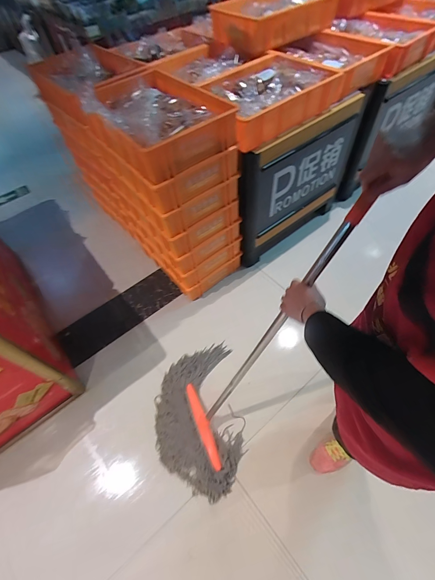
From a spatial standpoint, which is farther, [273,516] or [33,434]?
[33,434]

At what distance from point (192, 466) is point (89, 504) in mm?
428

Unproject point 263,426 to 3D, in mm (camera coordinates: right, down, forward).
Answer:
(198, 584, 1178)

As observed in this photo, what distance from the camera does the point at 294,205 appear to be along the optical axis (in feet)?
4.88

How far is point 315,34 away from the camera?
131.6 centimetres

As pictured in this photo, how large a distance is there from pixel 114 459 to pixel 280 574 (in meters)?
0.73

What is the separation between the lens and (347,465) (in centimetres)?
105.8

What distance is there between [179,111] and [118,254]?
2.966ft

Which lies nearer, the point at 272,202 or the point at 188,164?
the point at 188,164

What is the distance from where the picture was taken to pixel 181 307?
5.030 feet

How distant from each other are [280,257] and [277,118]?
30.72 inches

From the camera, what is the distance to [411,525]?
958 millimetres

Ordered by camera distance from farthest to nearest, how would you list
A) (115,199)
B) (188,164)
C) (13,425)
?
(115,199)
(13,425)
(188,164)

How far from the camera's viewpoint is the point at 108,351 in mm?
1402

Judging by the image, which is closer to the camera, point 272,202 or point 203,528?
point 203,528

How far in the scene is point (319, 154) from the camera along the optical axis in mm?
1317

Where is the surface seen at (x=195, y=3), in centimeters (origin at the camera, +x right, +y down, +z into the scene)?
(-15.4, -203.1, 195.1)

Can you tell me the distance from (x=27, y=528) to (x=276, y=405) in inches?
42.57

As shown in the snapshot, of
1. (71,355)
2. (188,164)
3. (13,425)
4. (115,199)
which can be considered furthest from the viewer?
(115,199)

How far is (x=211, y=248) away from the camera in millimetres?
1346

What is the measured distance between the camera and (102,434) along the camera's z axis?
1211 millimetres

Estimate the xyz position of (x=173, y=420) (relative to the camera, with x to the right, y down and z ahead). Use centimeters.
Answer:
(-18.8, 55.9, 117.3)

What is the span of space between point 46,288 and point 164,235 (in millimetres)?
1077
